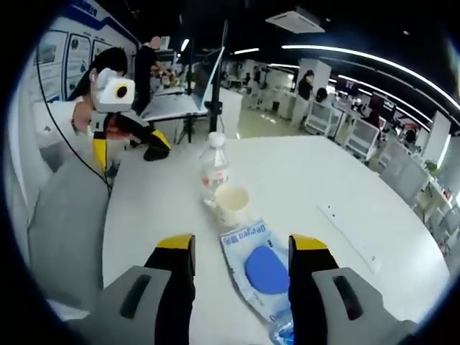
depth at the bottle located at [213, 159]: 29.1 centimetres
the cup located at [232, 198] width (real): 5.9 centimetres
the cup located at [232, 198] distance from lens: 29.2 centimetres
